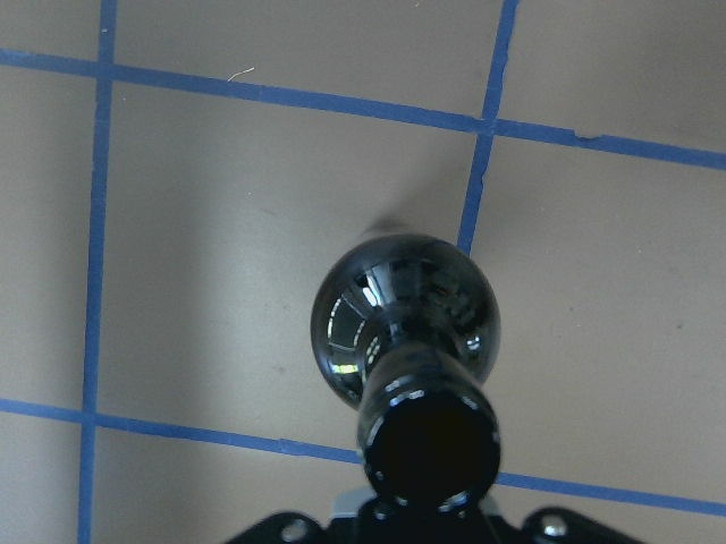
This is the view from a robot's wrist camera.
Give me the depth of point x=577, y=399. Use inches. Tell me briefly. The camera sees point x=577, y=399 at a depth of 14.2 inches.
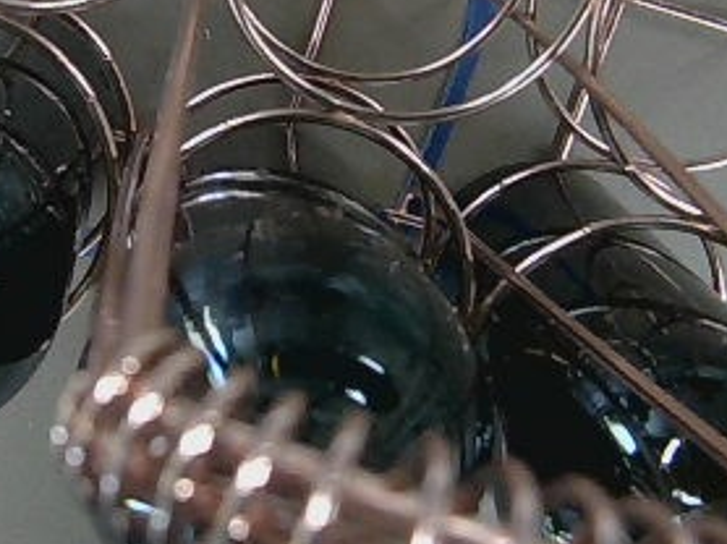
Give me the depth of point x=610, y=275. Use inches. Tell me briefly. The camera sees point x=610, y=275 at a depth of 11.8 inches.
